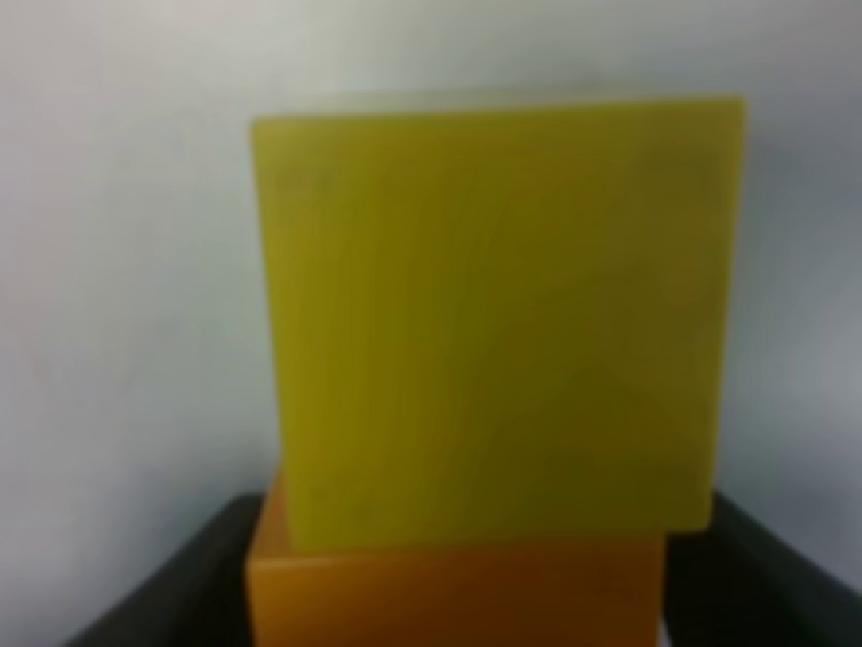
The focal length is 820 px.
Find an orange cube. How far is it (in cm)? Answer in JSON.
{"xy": [458, 593], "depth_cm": 9.1}
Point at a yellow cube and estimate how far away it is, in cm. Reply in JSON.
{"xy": [499, 325], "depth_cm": 8.0}
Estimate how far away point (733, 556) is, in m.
0.094
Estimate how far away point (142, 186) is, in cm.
10.6
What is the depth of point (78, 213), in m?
0.107
